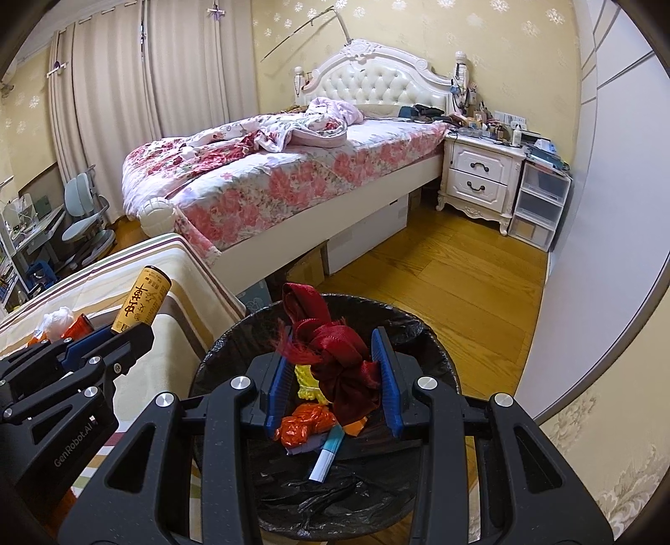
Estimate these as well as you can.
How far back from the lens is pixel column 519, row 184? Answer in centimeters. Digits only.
122.1

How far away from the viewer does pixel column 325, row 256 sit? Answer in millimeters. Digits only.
1122

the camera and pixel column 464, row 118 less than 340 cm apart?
yep

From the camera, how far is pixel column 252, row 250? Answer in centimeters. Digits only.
77.6

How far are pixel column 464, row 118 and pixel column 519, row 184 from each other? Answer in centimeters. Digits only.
58.2

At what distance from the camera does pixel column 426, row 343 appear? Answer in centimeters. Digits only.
25.5

